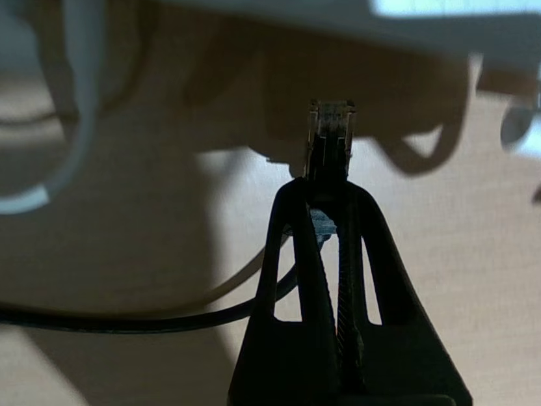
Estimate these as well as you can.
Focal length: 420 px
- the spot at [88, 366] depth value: 184 millimetres
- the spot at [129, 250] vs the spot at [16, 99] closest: The spot at [16, 99]
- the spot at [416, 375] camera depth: 74 millimetres
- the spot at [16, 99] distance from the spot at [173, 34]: 50 millimetres
